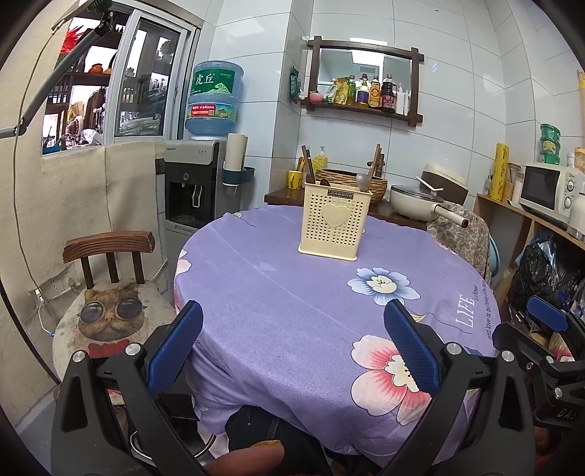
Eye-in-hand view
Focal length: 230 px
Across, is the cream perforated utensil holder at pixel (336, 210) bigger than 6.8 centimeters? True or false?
true

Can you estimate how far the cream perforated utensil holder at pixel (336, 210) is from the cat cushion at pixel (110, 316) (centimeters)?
53 centimeters

